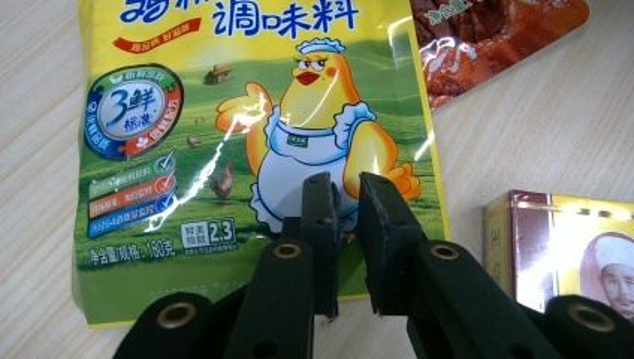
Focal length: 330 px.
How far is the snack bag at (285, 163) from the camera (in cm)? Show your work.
Physical span ≈ 13.3 cm
Edges: (81, 163), (437, 163)
Apparent span = 437 - 81 = 356 px
Depth = focal length · physical span / apparent span = 330 · 13.3 / 356 = 12.3 cm
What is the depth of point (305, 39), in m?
0.129
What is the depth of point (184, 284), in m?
0.108
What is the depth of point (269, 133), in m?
0.114
